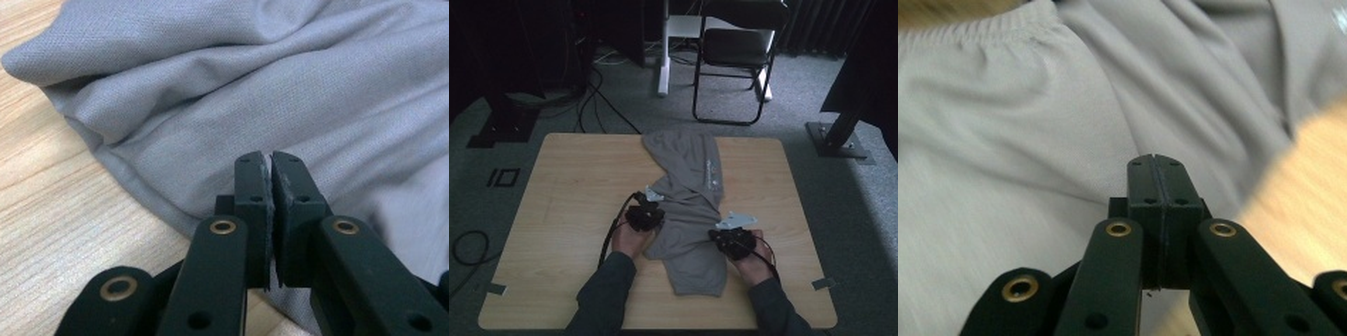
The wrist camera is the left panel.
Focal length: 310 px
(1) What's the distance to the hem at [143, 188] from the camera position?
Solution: 4.7in.
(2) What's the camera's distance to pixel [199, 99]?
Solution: 4.8in.
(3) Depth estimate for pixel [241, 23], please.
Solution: 4.3in.
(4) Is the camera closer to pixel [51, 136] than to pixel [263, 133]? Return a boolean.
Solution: False
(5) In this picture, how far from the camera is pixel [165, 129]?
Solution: 4.6in.
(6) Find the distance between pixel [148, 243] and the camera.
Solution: 4.4in.
